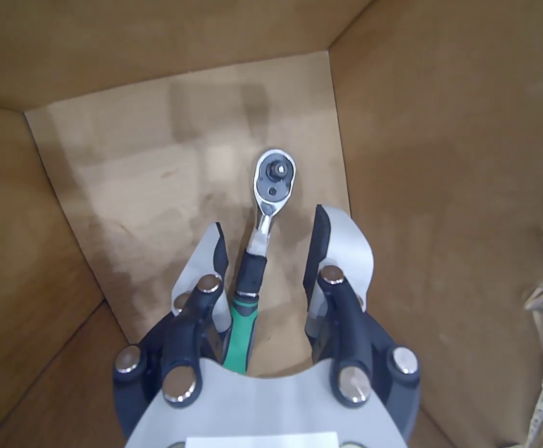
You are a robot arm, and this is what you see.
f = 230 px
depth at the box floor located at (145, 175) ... 0.17 metres.
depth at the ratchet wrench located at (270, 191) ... 0.18 metres.
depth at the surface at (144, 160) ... 0.17 metres.
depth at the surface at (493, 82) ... 0.08 metres.
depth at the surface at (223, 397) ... 0.06 metres.
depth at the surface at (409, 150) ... 0.13 metres.
